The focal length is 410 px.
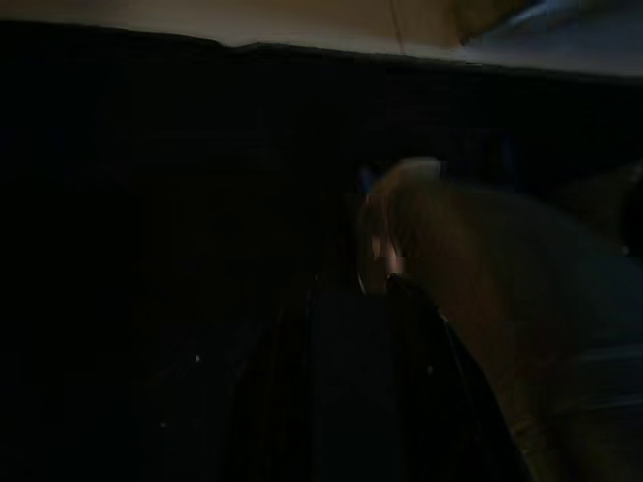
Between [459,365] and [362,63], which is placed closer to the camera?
[459,365]

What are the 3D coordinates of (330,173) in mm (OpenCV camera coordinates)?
(2, -83, 516)

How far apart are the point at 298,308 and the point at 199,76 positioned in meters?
0.478

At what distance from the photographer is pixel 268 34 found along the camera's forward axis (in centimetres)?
48.9

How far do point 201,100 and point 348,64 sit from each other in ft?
0.607

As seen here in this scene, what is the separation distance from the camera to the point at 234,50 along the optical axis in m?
0.489

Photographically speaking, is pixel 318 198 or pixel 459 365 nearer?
pixel 459 365

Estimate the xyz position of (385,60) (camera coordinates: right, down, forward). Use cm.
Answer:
(7.0, -22.1, 50.6)

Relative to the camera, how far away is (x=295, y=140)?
20.03 inches

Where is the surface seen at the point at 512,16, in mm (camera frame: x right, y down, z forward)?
(206, -250, 457)

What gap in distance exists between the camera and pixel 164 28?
483mm

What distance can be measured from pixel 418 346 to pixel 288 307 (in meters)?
0.029

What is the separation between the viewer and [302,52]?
1.624 ft

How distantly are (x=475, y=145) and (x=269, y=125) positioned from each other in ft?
0.876

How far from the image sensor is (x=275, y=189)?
1.686 feet

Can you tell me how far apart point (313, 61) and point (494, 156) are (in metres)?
0.263

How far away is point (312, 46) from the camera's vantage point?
1.623ft

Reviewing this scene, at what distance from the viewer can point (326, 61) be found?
499mm

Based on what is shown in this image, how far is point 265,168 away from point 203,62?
145 mm

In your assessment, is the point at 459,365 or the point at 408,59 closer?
the point at 459,365

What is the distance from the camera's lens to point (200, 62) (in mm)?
490
